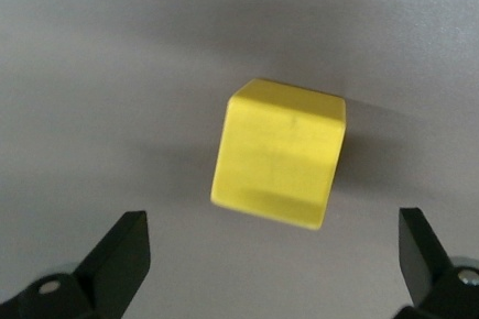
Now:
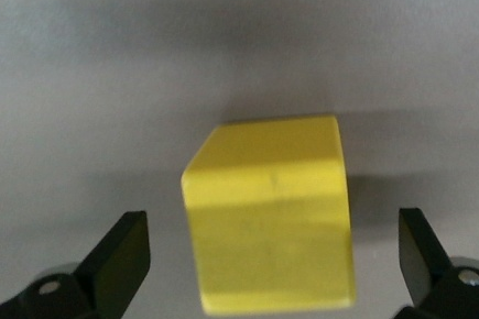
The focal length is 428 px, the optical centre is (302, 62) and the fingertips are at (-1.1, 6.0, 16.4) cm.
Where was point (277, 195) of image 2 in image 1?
[293, 131]
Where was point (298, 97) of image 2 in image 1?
[321, 77]
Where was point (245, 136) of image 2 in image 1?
[275, 90]
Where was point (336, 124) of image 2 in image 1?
[344, 104]
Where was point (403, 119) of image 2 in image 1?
[397, 117]
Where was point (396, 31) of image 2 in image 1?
[410, 51]
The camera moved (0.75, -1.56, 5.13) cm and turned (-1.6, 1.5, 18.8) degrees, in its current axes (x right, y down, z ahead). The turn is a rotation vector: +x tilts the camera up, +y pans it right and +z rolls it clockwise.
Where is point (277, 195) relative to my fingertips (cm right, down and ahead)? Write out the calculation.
Match in image 1: (293, 131)
Lens distortion: small
Without the rotation = (293, 131) rotated by (1.6, -1.5, -18.8) degrees = (303, 120)
Shift in y = 120 - 195 = -75 px
Pixels from centre = 120 - 62 = 58 px
Depth = (focal length · move down - pixels from centre · move ahead) / shift = (428 · (-1.56) - 58 · 5.13) / (-75) = (-667.68 - 297.54) / (-75) = -965.22 / (-75) = 12.9 cm
Right of the camera = (x - centre x) · depth / focal length = (277 - 302) · 12.9 / 428 = -0.8 cm
Down from the camera = (y - centre y) · depth / focal length = (195 - 62) · 12.9 / 428 = 4.0 cm
From the fingertips = (right, down, depth) - fingertips = (-0.8, 4.0, 12.9) - (-1.1, 6.0, 16.4) = (0.3, -2.0, -3.5) cm
If I closed now, would that point be between the fingertips? no
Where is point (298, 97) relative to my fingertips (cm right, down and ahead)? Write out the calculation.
Match in image 1: (321, 77)
Lens distortion: small
Without the rotation = (321, 77) rotated by (1.6, -1.5, -18.8) degrees = (312, 60)
Shift in y = 60 - 97 = -37 px
Pixels from centre = 60 - 62 = -2 px
Depth = (focal length · move down - pixels from centre · move ahead) / shift = (428 · (-1.56) - (-2) · 5.13) / (-37) = (-667.68 - (-10.26)) / (-37) = -657.42 / (-37) = 17.8 cm
Right of the camera = (x - centre x) · depth / focal length = (298 - 302) · 17.8 / 428 = -0.2 cm
Down from the camera = (y - centre y) · depth / focal length = (97 - 62) · 17.8 / 428 = 1.5 cm
From the fingertips = (right, down, depth) - fingertips = (-0.2, 1.5, 17.8) - (-1.1, 6.0, 16.4) = (0.9, -4.5, 1.4) cm
If I closed now, would that point be between the fingertips? no
